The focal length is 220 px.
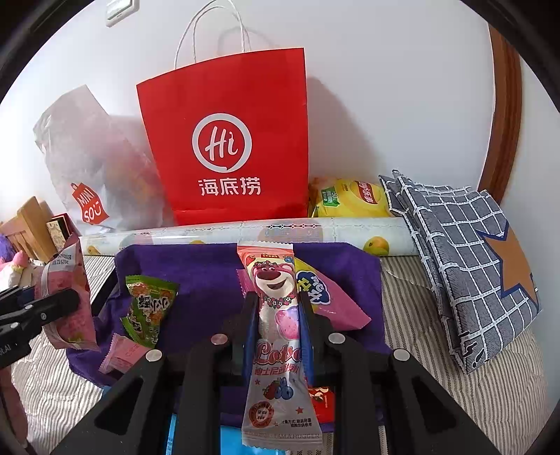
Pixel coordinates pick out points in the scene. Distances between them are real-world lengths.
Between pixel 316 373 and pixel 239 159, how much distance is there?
0.265 m

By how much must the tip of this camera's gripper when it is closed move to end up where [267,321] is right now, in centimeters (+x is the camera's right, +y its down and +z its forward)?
(-0.6, 0.3, -2.7)

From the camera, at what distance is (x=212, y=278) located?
0.881 feet

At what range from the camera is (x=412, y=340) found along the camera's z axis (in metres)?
0.186

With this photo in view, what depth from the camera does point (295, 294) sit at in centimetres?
11.2

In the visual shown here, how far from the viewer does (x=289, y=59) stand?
17.4 centimetres

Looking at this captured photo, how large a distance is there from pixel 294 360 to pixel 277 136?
241 millimetres

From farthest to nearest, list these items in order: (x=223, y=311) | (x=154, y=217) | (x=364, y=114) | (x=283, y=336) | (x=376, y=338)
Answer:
(x=154, y=217) → (x=364, y=114) → (x=223, y=311) → (x=376, y=338) → (x=283, y=336)

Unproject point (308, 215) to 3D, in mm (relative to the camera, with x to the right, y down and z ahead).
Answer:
(48, -40, 326)

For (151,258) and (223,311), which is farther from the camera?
(151,258)

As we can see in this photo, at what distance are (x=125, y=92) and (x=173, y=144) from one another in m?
0.231

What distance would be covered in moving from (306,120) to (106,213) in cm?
35.3

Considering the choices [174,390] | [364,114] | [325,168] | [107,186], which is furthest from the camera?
[325,168]

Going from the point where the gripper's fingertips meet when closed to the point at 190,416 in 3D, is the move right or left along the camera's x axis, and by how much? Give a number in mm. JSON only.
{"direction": "left", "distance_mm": 24}

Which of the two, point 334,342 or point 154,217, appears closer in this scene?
point 334,342

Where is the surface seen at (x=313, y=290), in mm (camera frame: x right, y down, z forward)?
(32, 41, 179)

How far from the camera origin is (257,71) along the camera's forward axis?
18.9 cm

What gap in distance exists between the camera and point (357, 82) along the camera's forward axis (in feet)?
0.888

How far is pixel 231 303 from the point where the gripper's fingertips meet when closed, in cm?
12.8

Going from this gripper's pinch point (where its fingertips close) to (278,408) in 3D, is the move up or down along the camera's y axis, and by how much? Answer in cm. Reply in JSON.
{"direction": "down", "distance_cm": 3.6}

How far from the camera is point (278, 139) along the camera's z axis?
0.809ft

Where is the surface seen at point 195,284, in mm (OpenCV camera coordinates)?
(-105, 56, 263)

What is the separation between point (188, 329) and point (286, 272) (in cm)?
15.9

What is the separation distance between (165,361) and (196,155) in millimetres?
274

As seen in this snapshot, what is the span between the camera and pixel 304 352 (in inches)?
3.17

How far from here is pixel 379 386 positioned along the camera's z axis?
61 mm

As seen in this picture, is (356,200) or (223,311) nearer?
(223,311)
